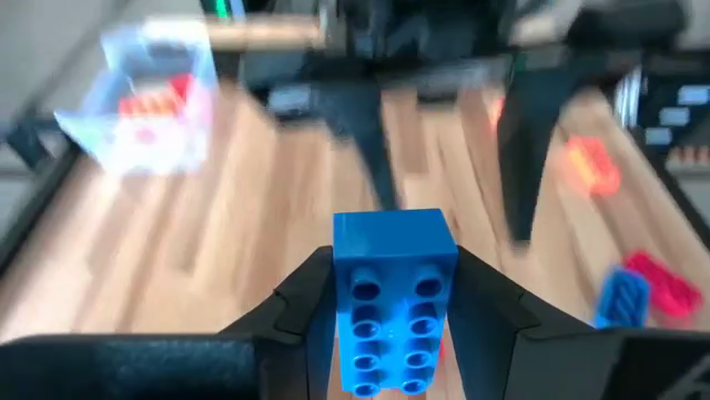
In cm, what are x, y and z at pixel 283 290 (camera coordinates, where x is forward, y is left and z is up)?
(7.6, 1.6, -1.8)

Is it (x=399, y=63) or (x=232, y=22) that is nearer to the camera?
(x=399, y=63)

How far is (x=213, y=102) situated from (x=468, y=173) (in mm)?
373

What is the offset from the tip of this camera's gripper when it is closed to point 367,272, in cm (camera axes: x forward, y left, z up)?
(-2.0, 0.8, 0.2)

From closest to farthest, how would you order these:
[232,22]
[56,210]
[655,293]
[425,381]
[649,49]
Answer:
[425,381], [649,49], [655,293], [56,210], [232,22]

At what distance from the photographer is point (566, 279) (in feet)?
1.18

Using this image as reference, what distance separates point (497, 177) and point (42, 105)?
2.43 m

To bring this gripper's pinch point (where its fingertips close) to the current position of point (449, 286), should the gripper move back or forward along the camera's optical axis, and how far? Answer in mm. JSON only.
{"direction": "back", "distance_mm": 17}

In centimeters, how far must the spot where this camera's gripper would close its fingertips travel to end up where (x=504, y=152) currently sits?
9.4

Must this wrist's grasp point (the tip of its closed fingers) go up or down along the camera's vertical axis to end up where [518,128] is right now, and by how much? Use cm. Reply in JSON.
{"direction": "up", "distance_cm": 5.3}

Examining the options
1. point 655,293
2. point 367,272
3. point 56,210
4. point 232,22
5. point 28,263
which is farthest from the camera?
point 232,22

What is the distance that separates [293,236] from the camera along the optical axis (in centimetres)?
39.0

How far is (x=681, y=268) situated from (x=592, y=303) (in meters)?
0.11

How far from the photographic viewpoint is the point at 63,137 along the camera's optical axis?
17.77 inches

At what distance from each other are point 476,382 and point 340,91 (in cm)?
12.7

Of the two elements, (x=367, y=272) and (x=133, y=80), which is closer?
(x=367, y=272)

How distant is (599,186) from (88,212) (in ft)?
1.96

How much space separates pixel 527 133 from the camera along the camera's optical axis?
16.0cm

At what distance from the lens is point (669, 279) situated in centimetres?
33.3

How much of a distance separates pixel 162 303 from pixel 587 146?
20.25 inches

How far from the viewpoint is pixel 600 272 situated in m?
0.36

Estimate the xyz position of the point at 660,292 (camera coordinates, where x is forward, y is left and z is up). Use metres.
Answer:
(0.329, -0.280, -0.083)

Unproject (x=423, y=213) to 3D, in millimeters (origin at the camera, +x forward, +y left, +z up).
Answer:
(103, -19, -3)

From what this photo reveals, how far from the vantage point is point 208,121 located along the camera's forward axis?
48.7 cm

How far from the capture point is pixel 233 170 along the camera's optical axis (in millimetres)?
448

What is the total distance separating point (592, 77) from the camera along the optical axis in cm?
16.3

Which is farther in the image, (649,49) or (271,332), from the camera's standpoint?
(649,49)
